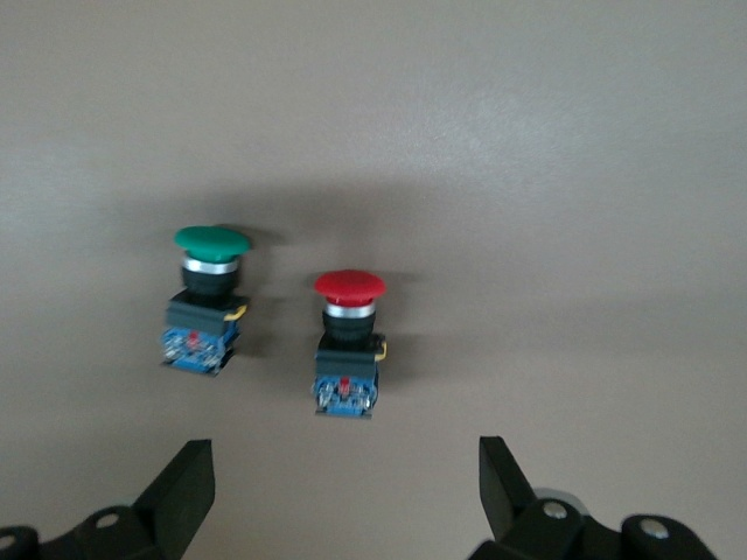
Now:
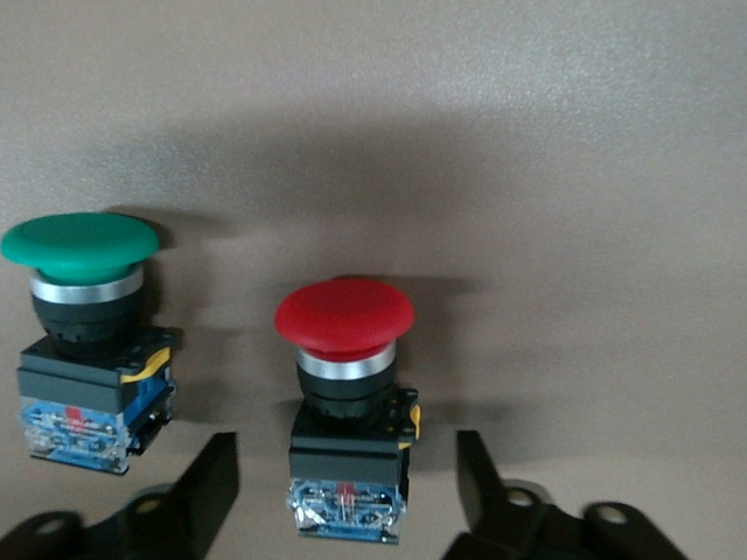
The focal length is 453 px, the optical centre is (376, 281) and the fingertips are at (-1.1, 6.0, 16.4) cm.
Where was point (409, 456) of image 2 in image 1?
[379, 370]
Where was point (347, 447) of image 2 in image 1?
[347, 357]
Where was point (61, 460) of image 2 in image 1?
[179, 367]
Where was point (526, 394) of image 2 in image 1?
[446, 340]
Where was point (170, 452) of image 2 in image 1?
[232, 375]
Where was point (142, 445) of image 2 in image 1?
[224, 362]
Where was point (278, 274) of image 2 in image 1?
[310, 267]
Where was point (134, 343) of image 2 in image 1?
[227, 301]
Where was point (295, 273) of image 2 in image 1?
[320, 267]
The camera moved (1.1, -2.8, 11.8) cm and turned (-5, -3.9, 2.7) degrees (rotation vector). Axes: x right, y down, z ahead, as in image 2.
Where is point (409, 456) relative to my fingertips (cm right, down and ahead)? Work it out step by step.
In image 1: (379, 370)
Lens distortion: small
Corrected for the turn = (379, 370) rotated by (5, 3.9, -2.7) degrees = (413, 329)
Disparity in y = 329 − 456 = -127 px
Pixels from centre = 329 − 281 = 48 px
Depth = (focal length × move down − pixels from centre × move ahead) / disparity = (453 × (-2.8) − 48 × 11.8) / (-127) = (-1268.4 − 566.4) / (-127) = -1834.8 / (-127) = 14.4 cm
Right of the camera = (x − centre x) × depth / focal length = (409 − 376) × 14.4 / 453 = 1.0 cm
Down from the camera = (y − centre y) × depth / focal length = (456 − 281) × 14.4 / 453 = 5.6 cm
From the fingertips = (right, down, depth) − fingertips = (1.0, 5.6, 14.4) − (-1.1, 6.0, 16.4) = (2.1, -0.4, -2.0) cm
Between the fingers? maybe
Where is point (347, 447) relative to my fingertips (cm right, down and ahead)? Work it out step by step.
In image 1: (347, 357)
Lens distortion: small
Corrected for the turn = (347, 357) rotated by (5, 3.9, -2.7) degrees = (381, 317)
Disparity in y = 317 − 447 = -130 px
Pixels from centre = 317 − 281 = 36 px
Depth = (focal length × move down − pixels from centre × move ahead) / disparity = (453 × (-2.8) − 36 × 11.8) / (-130) = (-1268.4 − 424.8) / (-130) = -1693.2 / (-130) = 13.0 cm
Right of the camera = (x − centre x) × depth / focal length = (347 − 376) × 13.0 / 453 = -0.8 cm
Down from the camera = (y − centre y) × depth / focal length = (447 − 281) × 13.0 / 453 = 4.8 cm
From the fingertips = (right, down, depth) − fingertips = (-0.8, 4.8, 13.0) − (-1.1, 6.0, 16.4) = (0.3, -1.2, -3.4) cm
Between the fingers? maybe
